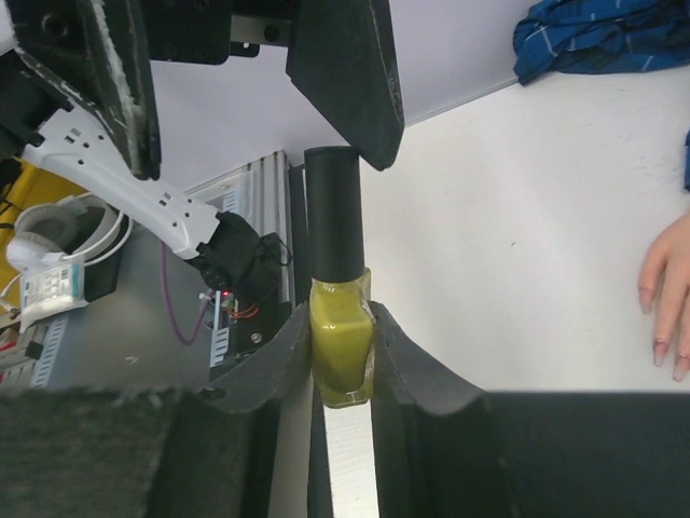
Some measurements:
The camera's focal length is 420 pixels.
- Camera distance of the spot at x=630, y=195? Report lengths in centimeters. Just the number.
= 49.4
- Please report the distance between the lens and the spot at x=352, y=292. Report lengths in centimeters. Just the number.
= 11.8
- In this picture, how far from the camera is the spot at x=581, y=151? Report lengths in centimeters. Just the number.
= 55.3
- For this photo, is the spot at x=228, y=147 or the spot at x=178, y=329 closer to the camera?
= spot at x=178, y=329
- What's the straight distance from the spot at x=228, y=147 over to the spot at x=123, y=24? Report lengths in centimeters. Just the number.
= 73.0
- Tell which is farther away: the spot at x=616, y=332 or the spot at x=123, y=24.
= spot at x=616, y=332
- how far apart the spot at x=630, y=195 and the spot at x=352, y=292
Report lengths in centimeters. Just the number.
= 51.2
